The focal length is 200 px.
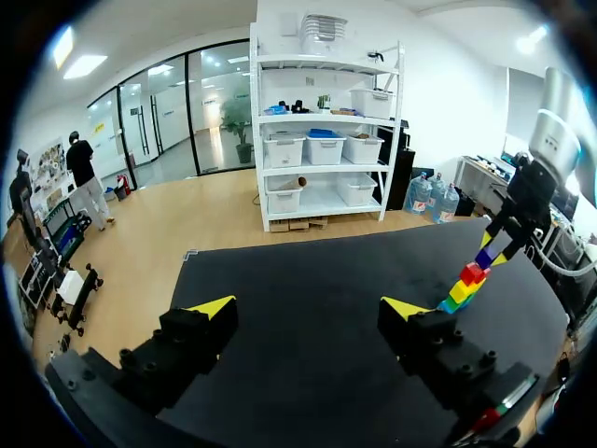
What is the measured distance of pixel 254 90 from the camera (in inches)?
41.41

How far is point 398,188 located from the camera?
1861mm

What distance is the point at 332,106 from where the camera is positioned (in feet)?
5.23

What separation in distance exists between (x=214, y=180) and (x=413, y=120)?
9.063ft

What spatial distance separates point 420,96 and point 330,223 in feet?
5.79

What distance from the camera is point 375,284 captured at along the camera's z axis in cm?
38.4

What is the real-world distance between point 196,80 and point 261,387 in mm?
3363

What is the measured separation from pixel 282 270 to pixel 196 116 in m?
3.09

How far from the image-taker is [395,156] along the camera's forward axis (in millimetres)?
1515

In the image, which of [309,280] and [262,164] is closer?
[309,280]

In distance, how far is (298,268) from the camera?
0.42m

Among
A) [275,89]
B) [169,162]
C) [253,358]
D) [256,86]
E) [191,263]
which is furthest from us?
[169,162]

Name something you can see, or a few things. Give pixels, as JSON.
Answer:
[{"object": "purple cube", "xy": [485, 257]}]

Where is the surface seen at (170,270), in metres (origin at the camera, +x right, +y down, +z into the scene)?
(-1.075, 0.329, 1.243)

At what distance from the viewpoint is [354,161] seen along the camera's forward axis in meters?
1.51

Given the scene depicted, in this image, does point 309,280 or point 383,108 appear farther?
point 383,108

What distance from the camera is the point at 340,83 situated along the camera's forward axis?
146.4cm

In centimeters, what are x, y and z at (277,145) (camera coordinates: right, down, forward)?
(-21.2, -59.1, 129.7)
